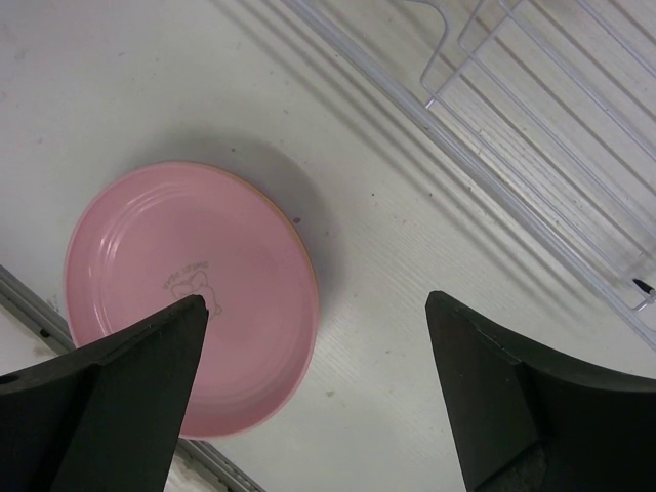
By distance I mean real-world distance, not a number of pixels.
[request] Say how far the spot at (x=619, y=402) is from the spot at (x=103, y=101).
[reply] The spot at (x=619, y=402) and the spot at (x=103, y=101) sit about 35.6 centimetres from each other.
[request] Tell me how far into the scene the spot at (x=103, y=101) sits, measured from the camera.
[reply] The spot at (x=103, y=101) sits 30.6 centimetres from the camera.
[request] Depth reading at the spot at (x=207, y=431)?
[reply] The distance between the lens and the spot at (x=207, y=431) is 30.0 centimetres.
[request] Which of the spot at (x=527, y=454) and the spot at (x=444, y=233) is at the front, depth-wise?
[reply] Comparing how far the spot at (x=527, y=454) and the spot at (x=444, y=233) are from the camera, the nearer is the spot at (x=527, y=454).
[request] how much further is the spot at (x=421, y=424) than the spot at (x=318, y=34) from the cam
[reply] From the camera, the spot at (x=421, y=424) is more distant than the spot at (x=318, y=34) by 5.0 centimetres.
